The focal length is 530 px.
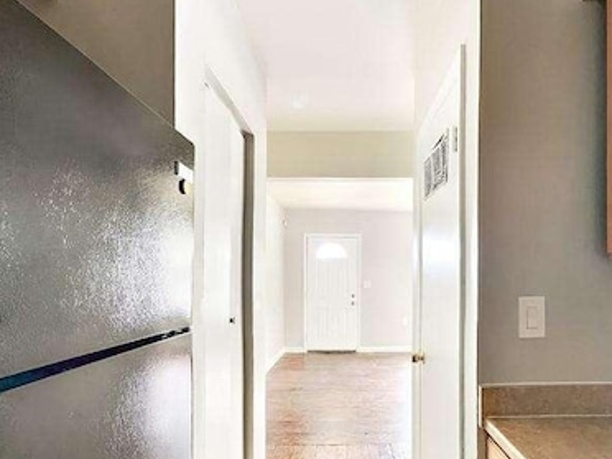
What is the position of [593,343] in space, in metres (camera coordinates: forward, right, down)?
(1.44, 0.83, 0.33)

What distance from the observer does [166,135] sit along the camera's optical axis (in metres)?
0.91

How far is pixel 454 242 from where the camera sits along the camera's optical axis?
69.5 inches

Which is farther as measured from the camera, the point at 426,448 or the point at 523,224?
the point at 426,448

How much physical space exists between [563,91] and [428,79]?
39.8 inches

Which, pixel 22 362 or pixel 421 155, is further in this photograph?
pixel 421 155

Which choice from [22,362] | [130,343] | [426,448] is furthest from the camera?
[426,448]

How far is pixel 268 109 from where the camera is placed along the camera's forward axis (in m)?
4.20

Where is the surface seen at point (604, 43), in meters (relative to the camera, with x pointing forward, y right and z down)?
(1.53, 0.86, -0.53)

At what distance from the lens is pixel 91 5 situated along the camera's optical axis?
173cm

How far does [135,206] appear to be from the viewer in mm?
746

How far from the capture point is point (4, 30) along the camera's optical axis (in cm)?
49

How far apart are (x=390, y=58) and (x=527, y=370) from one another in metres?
2.24

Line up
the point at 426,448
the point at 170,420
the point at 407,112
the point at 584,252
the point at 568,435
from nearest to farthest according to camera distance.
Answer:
the point at 170,420
the point at 568,435
the point at 584,252
the point at 426,448
the point at 407,112

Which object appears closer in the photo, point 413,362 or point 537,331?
point 537,331

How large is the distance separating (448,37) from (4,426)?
1963 millimetres

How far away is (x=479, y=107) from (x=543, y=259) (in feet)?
1.54

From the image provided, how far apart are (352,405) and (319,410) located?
387 millimetres

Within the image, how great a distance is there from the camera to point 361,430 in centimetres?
431

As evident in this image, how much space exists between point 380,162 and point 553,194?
3.30 meters

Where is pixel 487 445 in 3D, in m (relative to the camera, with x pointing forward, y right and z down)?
(1.41, 0.52, 0.61)

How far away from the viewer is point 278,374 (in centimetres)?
717

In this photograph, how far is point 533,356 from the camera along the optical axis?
1449 mm
